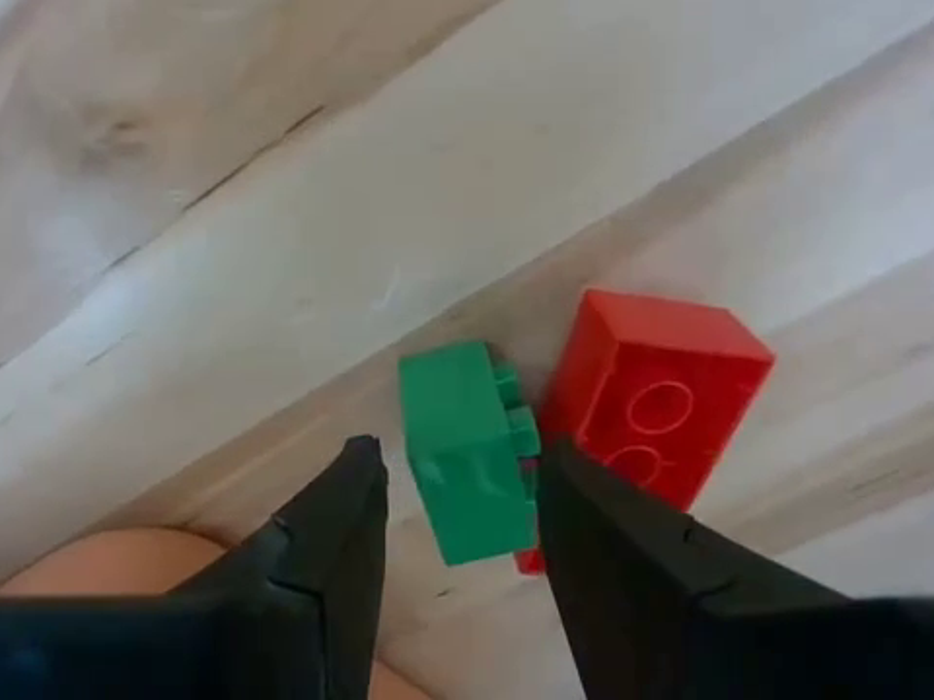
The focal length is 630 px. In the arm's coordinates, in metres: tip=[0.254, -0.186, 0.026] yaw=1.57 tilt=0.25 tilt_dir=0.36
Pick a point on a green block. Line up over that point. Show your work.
Green block: at (467, 452)
Spot straight below the gripper: (462, 458)
Gap right in the image ≈ 0.001 m
Gap up in the image ≈ 0.002 m
Image right, in the arm's axes = (cos(yaw), sin(yaw)) = (cos(1.57), sin(1.57)) = (0.001, 1.000)
Image up, in the arm's axes = (-sin(yaw), cos(yaw)) = (-1.000, 0.001)
Move = gap right · image right + gap up · image up = 0.001 · (0.001, 1.000) + 0.002 · (-1.000, 0.001) = (-0.002, 0.001) m
Target = tip + move = (0.254, -0.186) + (-0.002, 0.001) = (0.252, -0.185) m
Distance to move = √((-0.002)² + 0.001²) = 0.002 m
Lined up before the move (within 0.02 m)? 0.002 < 0.02, so yes
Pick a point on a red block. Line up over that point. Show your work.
Red block: at (646, 417)
Spot straight below the gripper: (462, 458)
Gap right in the image ≈ 0.037 m
Gap up in the image ≈ -0.001 m
Image right, in the arm's axes = (cos(yaw), sin(yaw)) = (cos(1.57), sin(1.57)) = (0.001, 1.000)
Image up, in the arm's axes = (-sin(yaw), cos(yaw)) = (-1.000, 0.001)
Move = gap right · image right + gap up · image up = 0.037 · (0.001, 1.000) + (-0.001) · (-1.000, 0.001) = (0.001, 0.037) m
Target = tip + move = (0.254, -0.186) + (0.001, 0.037) = (0.255, -0.149) m
Distance to move = √(0.001² + 0.037²) = 0.037 m
Lined up before the move (within 0.02 m)? 0.037 ≥ 0.02, so no
